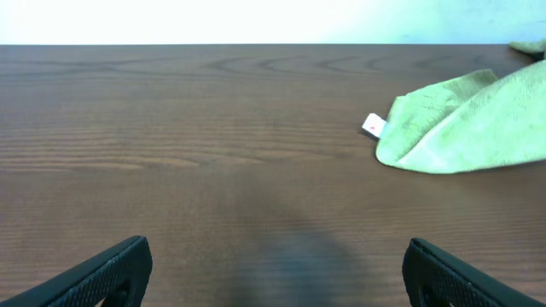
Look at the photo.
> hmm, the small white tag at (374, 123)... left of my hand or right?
right
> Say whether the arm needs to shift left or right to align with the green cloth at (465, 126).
right
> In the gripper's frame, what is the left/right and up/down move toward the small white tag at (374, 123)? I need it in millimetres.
right: 133 and down: 55
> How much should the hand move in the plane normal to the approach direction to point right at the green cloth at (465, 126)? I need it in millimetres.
right: 212 and down: 35
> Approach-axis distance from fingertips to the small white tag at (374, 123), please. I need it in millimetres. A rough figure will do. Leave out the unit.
282
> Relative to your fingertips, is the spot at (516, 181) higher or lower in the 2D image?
higher
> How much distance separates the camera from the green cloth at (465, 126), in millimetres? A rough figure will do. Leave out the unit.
306
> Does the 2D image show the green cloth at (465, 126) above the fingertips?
yes
